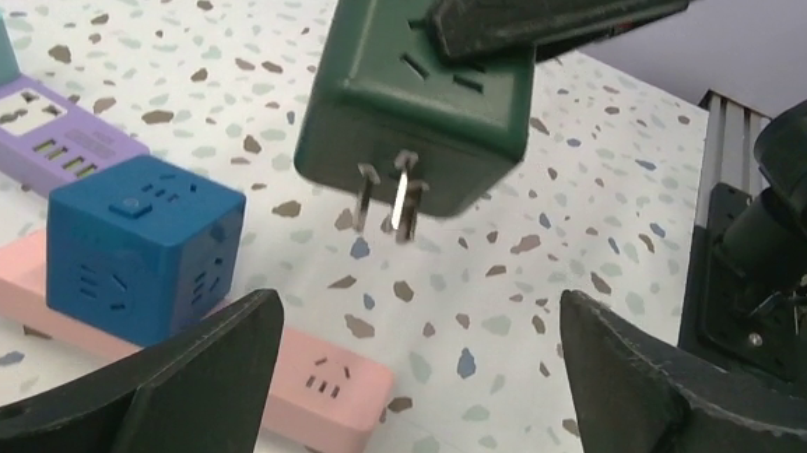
The blue cube adapter located at (140, 250) lies ahead of the gripper tips, along the gripper axis, by 5.2 centimeters.
To line up with the blue cube adapter located at (140, 250), the gripper must shift left.
